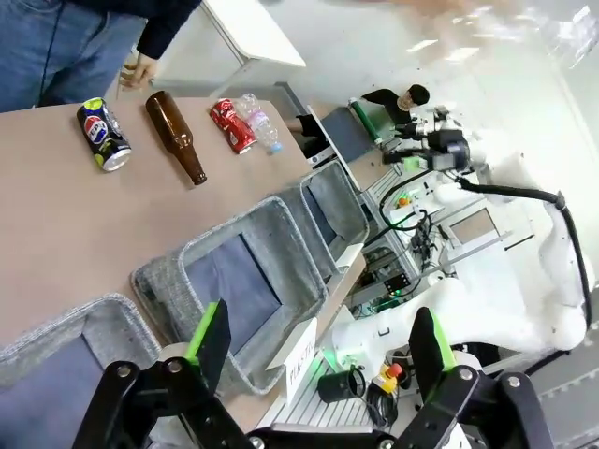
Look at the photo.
Q: is the surface at (203,252) further away than 0.8 metres from cam
A: No.
Q: Is the separation between the surface at (435,253) and the camera under 1 metre?
A: No.
Q: Which is closer to where the photo was taken from, the surface at (416,203) or the surface at (94,13)?
A: surface at (94,13)
Q: Work out how far the surface at (470,90) is from the camera's viewpoint. (Unit: m) Leave out the unit.
A: 2.90
Q: How far from the camera would you say the surface at (299,37) is? (Unit: m) Leave out the unit.
A: 3.16
